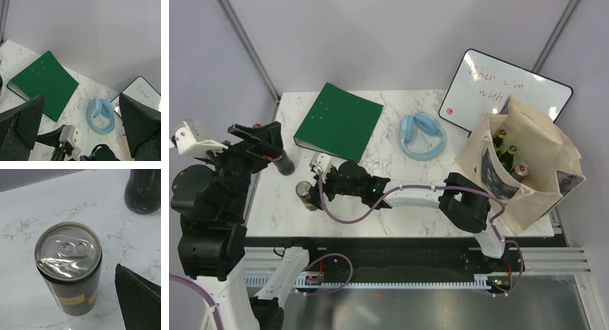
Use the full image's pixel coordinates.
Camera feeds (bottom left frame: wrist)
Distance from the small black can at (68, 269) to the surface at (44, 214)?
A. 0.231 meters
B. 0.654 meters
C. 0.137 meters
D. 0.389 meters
A
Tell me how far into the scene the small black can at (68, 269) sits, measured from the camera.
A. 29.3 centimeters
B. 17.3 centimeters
B
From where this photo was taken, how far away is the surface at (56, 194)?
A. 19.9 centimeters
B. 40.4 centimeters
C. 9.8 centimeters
B
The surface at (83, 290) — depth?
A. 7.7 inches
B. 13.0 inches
A
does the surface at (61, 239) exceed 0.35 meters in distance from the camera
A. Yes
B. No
B
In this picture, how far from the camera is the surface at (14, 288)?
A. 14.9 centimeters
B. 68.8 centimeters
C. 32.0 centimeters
C
